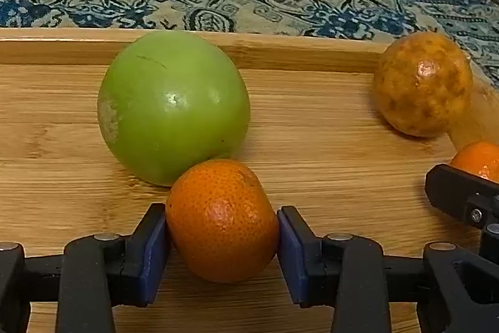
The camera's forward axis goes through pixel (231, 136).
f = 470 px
### Compute the position of the tangerine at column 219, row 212 relative to the camera in millimetres. Axis convention: x right, y down, z forward.
(-2, 33, 139)

